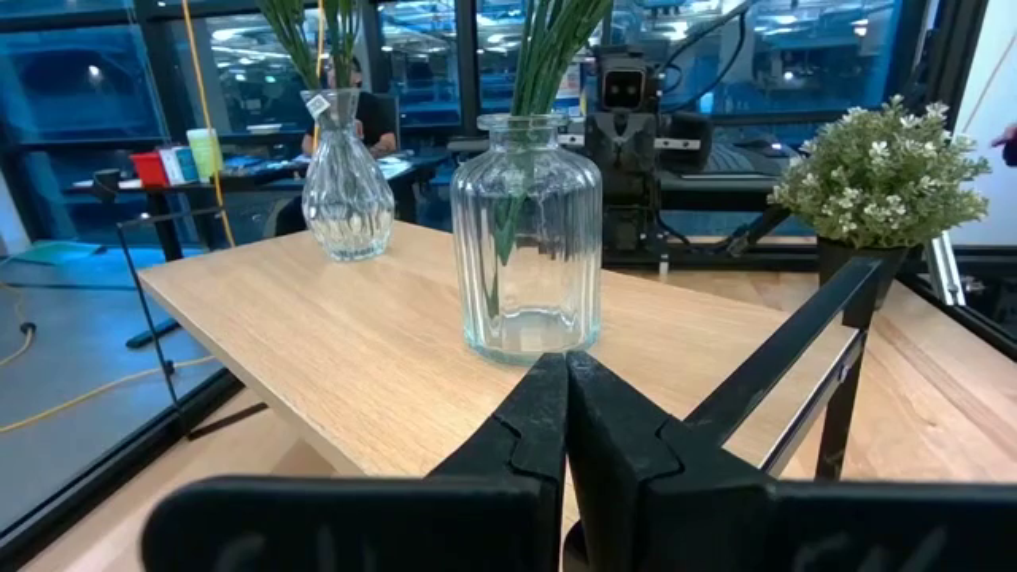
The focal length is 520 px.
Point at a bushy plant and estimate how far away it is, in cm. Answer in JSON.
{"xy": [874, 191], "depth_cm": 51.3}
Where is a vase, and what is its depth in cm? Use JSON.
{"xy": [528, 193], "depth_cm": 19.7}
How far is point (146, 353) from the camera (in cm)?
234.9
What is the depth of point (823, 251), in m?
0.584
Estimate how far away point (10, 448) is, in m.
1.729
